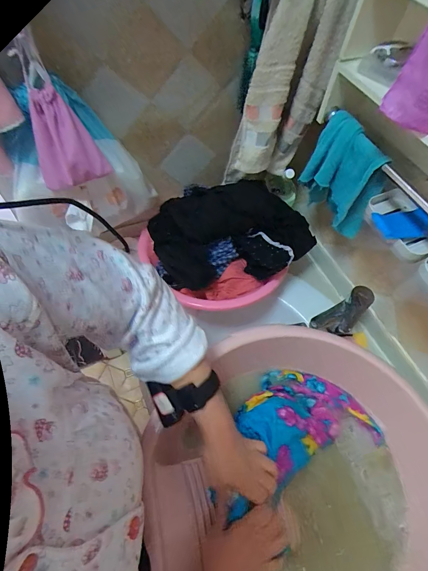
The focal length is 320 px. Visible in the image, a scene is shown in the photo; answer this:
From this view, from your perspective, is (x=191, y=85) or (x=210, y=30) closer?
(x=210, y=30)

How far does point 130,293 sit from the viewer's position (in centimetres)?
34.7

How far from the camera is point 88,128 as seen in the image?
52.4cm

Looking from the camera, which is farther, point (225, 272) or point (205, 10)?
point (225, 272)

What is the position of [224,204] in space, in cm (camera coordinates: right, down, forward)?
(2.2, -16.8, 67.1)

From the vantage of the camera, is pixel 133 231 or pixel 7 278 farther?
pixel 133 231

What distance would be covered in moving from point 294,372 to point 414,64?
1.603 feet

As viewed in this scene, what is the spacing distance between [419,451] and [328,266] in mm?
436

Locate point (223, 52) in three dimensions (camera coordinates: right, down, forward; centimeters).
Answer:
(1.6, -41.8, 58.0)

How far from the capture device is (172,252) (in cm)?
67.2

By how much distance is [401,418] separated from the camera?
1.819ft

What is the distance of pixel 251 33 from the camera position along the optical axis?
1.765ft

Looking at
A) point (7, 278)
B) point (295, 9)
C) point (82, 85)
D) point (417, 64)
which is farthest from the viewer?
point (82, 85)

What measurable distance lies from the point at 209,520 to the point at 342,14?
0.722 metres

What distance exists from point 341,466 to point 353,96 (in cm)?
62.0

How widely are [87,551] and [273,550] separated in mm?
298

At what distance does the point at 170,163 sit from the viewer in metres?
0.763

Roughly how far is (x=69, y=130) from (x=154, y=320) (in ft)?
1.052

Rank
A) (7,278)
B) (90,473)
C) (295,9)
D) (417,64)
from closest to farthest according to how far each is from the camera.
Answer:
1. (7,278)
2. (90,473)
3. (417,64)
4. (295,9)

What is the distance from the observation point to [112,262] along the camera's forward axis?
1.103ft

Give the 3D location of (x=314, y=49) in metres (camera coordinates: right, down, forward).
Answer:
(0.153, -0.360, 0.492)

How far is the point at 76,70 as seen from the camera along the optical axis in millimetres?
560

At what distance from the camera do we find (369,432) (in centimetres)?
57.3
